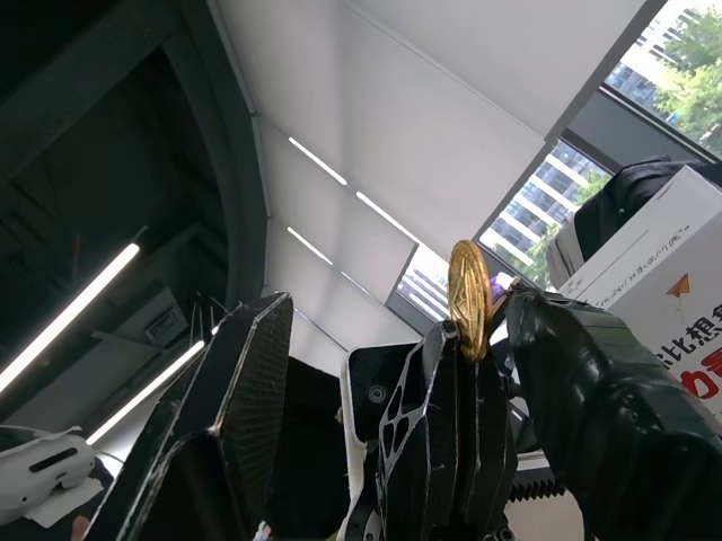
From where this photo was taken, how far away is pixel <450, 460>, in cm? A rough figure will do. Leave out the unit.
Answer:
9
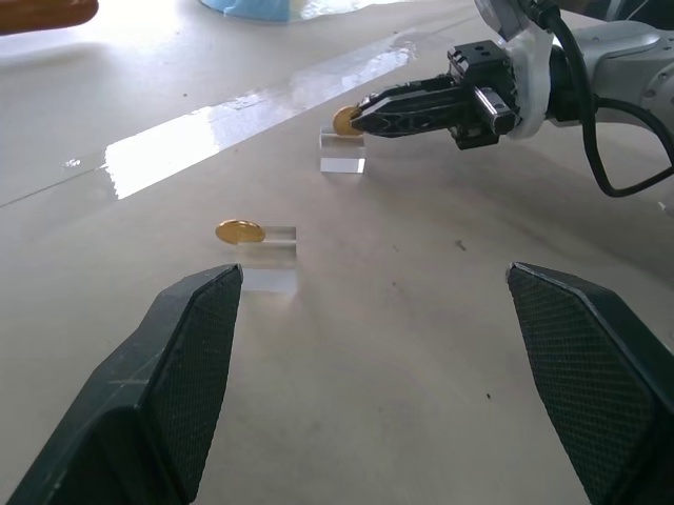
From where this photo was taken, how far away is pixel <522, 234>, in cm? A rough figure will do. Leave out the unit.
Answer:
27
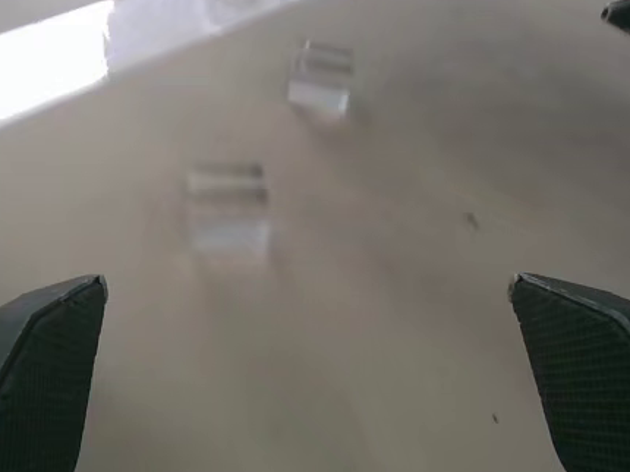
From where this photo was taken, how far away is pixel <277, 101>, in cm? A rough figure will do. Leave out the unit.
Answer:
28
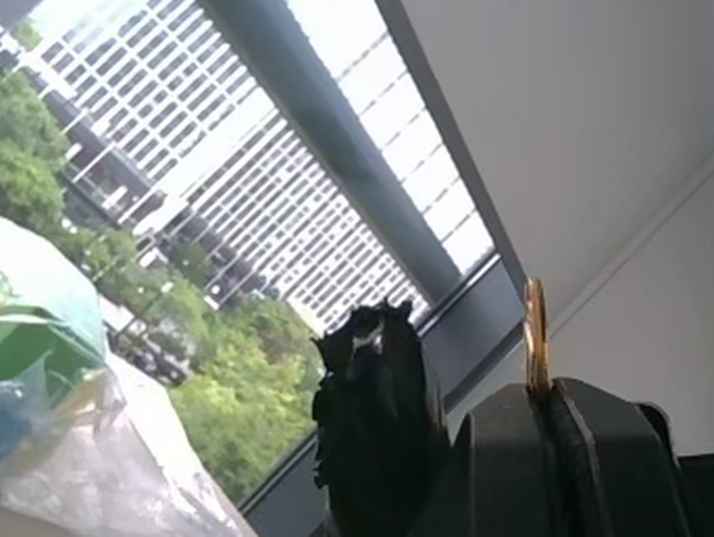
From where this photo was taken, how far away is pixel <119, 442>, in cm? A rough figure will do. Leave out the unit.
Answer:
62
